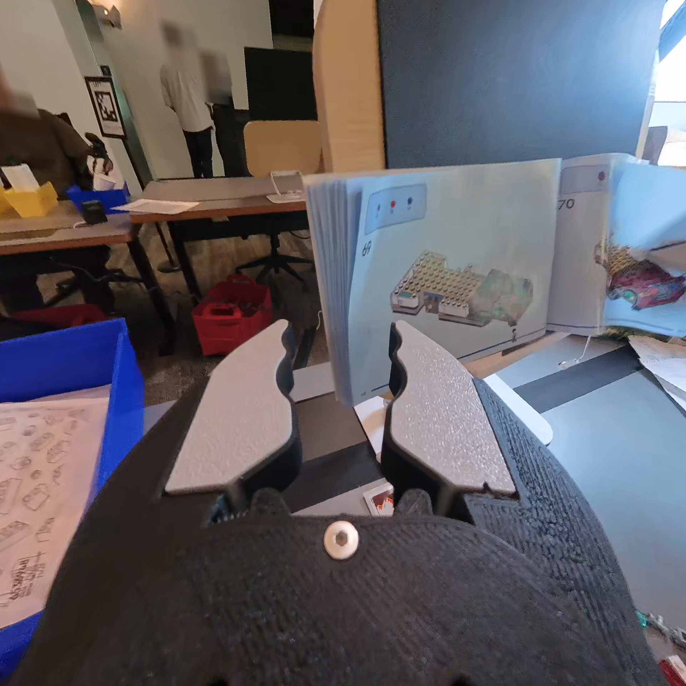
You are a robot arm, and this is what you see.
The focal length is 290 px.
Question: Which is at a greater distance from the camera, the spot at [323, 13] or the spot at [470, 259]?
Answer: The spot at [470, 259].

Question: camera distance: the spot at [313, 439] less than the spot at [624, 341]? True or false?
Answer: True.

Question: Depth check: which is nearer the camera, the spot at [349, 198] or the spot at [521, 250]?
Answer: The spot at [349, 198].

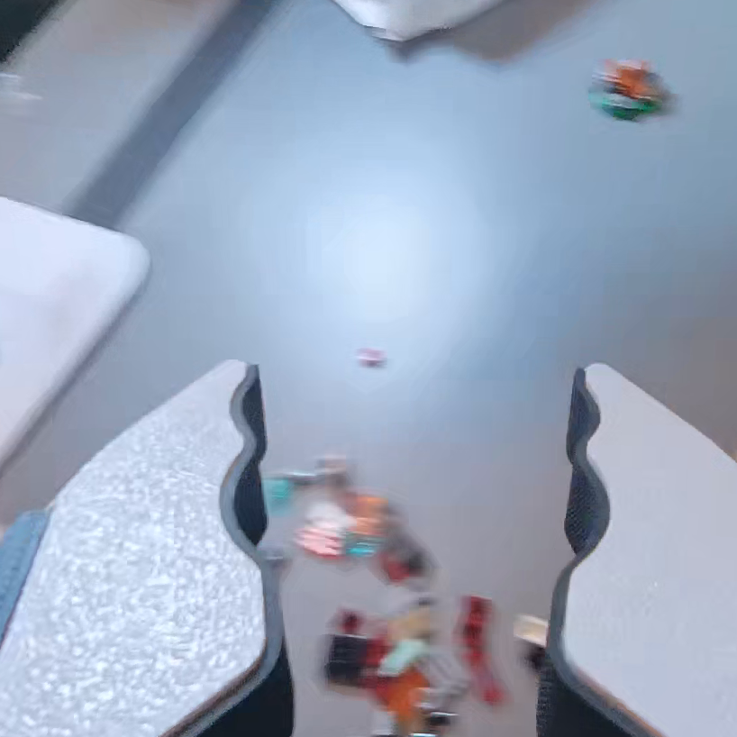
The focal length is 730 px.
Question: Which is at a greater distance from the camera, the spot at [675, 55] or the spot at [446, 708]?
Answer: The spot at [675, 55].

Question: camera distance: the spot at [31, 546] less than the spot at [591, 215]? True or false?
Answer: True.

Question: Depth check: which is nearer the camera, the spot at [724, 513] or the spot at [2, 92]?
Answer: The spot at [724, 513].

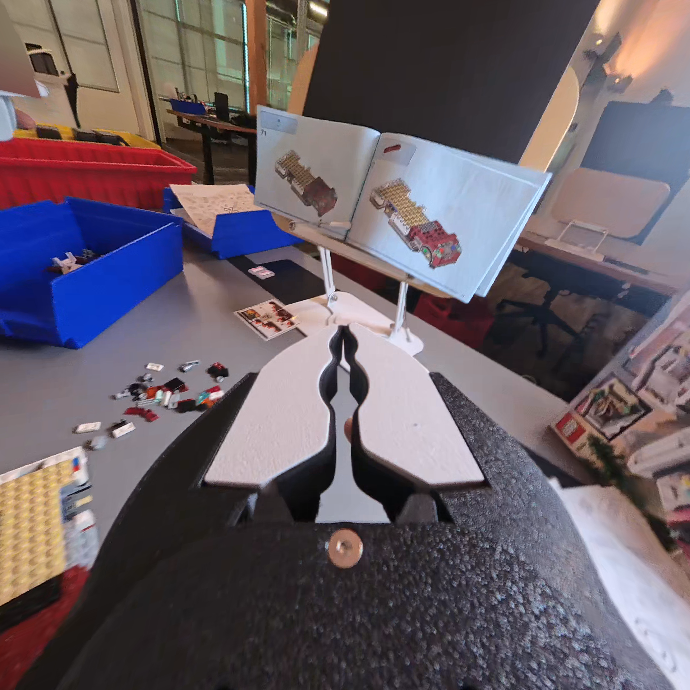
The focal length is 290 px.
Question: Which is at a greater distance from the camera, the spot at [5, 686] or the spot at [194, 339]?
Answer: The spot at [194, 339].

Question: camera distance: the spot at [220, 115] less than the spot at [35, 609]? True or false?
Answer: False.

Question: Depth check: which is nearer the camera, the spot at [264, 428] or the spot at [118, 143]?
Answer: The spot at [264, 428].

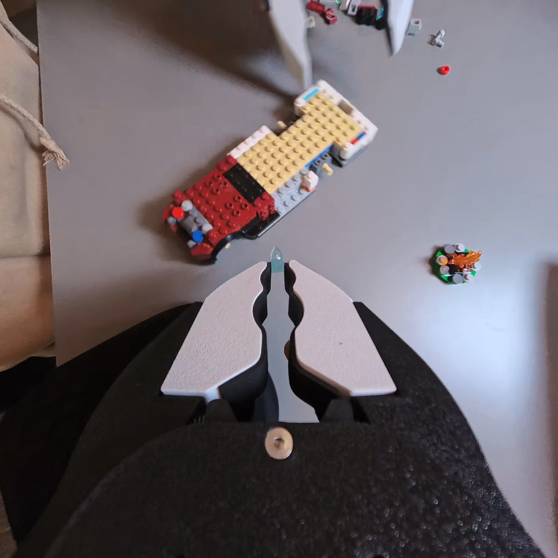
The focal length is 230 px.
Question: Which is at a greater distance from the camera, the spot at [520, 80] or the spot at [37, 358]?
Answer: The spot at [37, 358].

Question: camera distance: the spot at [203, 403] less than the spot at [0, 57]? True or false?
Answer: True.

